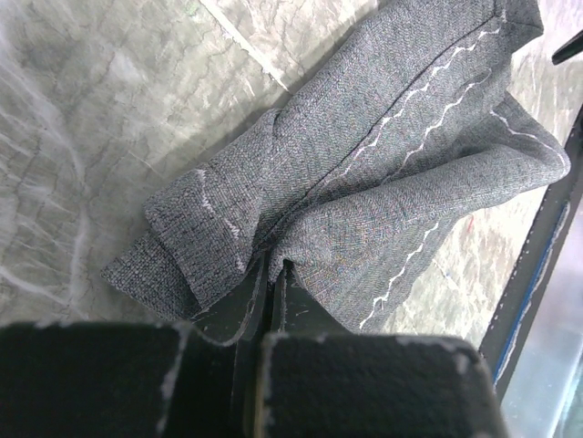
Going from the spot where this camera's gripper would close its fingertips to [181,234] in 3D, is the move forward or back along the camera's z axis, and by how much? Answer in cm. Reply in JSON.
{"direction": "back", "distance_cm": 2.9}

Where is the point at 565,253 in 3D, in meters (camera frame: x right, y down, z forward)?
(0.371, 0.043, 0.476)

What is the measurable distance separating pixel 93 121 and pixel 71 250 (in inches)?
1.61

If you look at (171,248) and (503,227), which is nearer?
(171,248)

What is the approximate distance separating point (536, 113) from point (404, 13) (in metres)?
0.240

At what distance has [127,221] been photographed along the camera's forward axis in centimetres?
12.1

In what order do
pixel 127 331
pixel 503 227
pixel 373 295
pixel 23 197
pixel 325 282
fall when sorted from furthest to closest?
pixel 503 227 → pixel 373 295 → pixel 325 282 → pixel 23 197 → pixel 127 331

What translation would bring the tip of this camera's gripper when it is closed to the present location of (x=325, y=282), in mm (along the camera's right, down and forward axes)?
(23, 11, 19)

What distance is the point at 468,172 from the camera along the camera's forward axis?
0.583 ft

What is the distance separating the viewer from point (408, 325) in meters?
0.255

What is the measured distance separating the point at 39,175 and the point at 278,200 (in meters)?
0.083

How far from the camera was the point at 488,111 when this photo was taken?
0.239 meters

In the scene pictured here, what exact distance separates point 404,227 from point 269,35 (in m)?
0.099

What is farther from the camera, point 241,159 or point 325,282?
point 325,282

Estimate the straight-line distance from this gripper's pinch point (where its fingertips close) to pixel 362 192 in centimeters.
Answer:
5.1

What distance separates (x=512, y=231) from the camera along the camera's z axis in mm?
349

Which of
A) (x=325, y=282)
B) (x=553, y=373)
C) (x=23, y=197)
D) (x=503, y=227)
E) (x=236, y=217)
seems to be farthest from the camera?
(x=553, y=373)

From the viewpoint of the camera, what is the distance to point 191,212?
4.72 inches

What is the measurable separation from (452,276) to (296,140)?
0.203m

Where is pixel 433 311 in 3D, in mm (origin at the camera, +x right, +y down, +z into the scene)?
(110, 70, 274)

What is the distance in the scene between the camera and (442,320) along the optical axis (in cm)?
28.8

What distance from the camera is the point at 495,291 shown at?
13.81 inches

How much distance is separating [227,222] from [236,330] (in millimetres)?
57

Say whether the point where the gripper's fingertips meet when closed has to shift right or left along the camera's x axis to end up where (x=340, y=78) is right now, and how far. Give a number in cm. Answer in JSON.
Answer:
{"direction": "right", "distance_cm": 2.8}

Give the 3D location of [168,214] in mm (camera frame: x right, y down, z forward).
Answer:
(-40, -2, 117)

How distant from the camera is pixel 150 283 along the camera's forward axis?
0.120m

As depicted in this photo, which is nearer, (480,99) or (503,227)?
(480,99)
